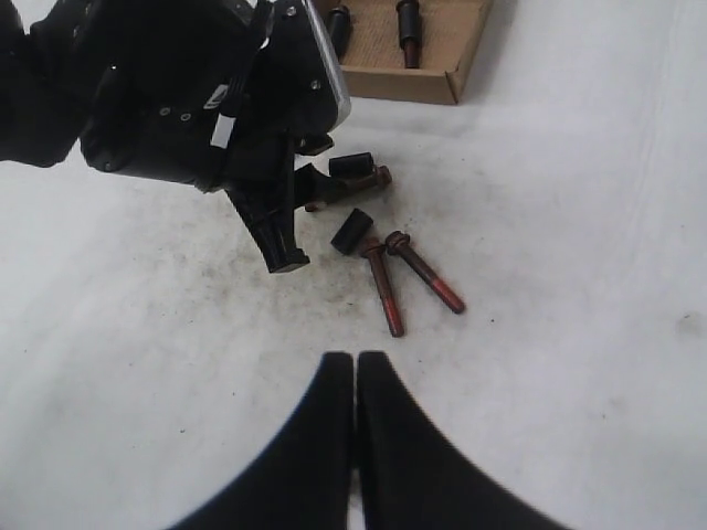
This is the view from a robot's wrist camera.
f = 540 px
1. What's the z-distance of the spot at (x=512, y=364) from the camera?
Roughly 13.5 inches.
2. Give me the depth of the spot at (x=73, y=441).
Roughly 17.2 inches.
3. How much more depth does the spot at (x=689, y=367) have than the spot at (x=206, y=122)?
Roughly 1.9 inches.
4. Need depth of the spot at (x=526, y=459) from the camera.
Roughly 12.6 inches.
